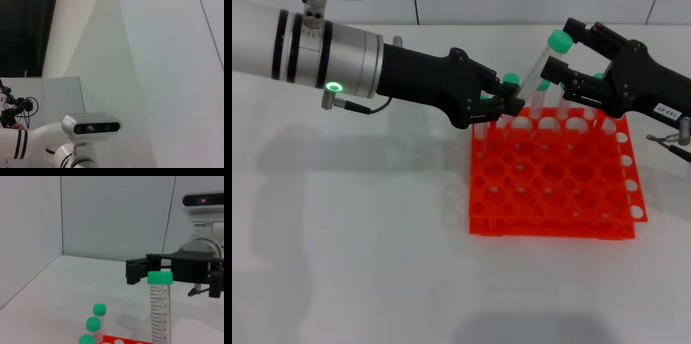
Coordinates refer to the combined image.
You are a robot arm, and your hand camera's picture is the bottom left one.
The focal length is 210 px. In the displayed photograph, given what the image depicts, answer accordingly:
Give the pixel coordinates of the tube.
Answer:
(160, 313)

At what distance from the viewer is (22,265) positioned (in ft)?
1.83

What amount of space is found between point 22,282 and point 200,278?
18.39 inches

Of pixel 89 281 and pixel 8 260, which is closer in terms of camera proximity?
pixel 8 260

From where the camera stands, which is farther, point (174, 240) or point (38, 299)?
point (174, 240)

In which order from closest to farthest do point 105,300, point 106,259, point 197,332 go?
1. point 197,332
2. point 105,300
3. point 106,259

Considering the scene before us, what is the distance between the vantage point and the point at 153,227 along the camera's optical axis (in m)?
0.74

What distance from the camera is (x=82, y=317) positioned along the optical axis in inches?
19.23

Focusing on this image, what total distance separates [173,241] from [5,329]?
57.5 cm

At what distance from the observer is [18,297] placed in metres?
0.54

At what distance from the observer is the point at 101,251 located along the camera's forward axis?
809 millimetres

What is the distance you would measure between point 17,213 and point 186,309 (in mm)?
477

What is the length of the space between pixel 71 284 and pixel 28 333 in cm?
21.1

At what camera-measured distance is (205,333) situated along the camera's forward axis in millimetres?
471

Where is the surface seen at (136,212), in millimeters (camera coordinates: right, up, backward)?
(92, 167, -730)

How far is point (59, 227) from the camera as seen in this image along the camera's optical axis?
0.77 meters

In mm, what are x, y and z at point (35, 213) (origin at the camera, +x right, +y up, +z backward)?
(-202, 130, -589)

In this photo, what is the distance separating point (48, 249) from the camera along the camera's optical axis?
2.309 ft
